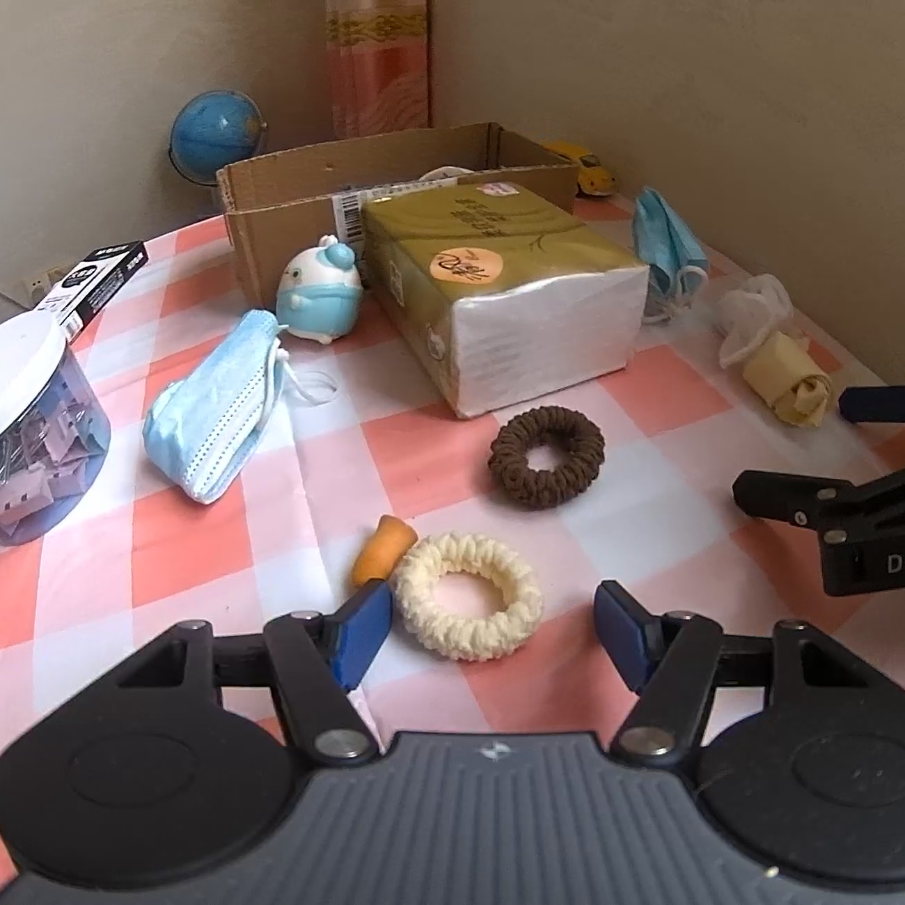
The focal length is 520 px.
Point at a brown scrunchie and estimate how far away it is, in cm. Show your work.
Location: (556, 425)
Edges: (508, 423), (586, 488)
Size in the image = sqrt((586 - 508)^2 + (488 - 423)^2) = 102 px
Physical size ≈ 4.0 cm
Distance = focal length * physical size / size in the image = 520 * 4.0 / 102 = 20.4 cm
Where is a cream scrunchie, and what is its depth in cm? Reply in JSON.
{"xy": [456, 636], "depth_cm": 14.5}
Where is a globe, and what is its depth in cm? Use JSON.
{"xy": [220, 127], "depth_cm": 75.0}
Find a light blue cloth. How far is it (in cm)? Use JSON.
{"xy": [665, 243], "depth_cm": 26.3}
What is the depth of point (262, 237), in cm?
24.2
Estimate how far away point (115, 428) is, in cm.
22.1
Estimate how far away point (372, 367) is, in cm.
24.8
